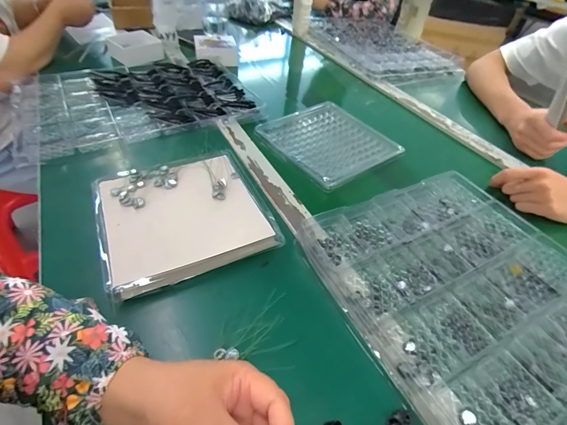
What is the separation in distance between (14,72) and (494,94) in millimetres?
1154

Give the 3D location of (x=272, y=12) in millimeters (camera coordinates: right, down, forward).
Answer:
(-47, -836, 1332)

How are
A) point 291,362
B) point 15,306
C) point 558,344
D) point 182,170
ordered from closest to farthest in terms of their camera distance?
point 15,306, point 291,362, point 558,344, point 182,170

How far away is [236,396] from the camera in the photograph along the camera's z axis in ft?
0.753

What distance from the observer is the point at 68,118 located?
1.973 feet

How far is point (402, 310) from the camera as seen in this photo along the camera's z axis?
1.205 ft

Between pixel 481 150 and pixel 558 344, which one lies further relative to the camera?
pixel 481 150

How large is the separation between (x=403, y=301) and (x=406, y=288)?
22 millimetres

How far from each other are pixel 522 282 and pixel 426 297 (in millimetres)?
140

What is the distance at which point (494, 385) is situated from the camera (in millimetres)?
320

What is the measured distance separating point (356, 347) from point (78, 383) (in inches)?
9.93

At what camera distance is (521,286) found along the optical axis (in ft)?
1.379

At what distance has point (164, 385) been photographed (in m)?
0.226

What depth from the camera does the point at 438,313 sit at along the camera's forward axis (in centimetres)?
37.0

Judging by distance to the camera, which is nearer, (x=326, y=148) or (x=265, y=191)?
(x=265, y=191)

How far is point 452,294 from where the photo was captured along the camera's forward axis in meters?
0.389

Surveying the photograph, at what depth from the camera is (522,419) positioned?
0.304 meters

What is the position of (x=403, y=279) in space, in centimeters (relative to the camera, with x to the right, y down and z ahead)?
(14.2, 7.8, 40.0)

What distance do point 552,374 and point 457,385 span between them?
0.110 m

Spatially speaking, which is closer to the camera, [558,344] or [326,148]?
[558,344]

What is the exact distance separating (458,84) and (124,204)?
0.983 metres

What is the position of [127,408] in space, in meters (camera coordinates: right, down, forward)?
(-0.104, 0.130, 0.220)

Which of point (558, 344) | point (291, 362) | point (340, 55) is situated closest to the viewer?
point (291, 362)
